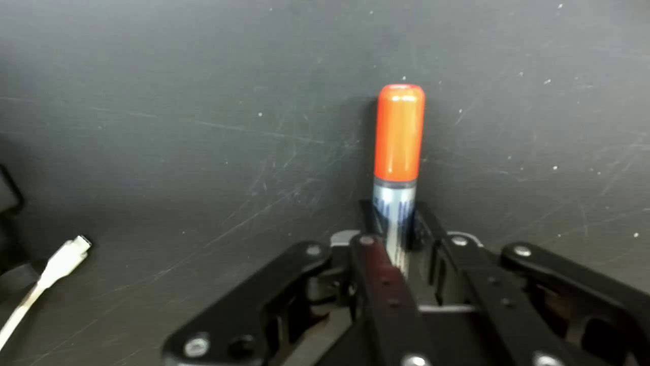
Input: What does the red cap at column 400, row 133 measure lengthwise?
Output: 0.038 metres
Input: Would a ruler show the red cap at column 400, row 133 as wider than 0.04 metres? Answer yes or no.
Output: no
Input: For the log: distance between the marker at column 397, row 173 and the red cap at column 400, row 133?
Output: 0.016 metres
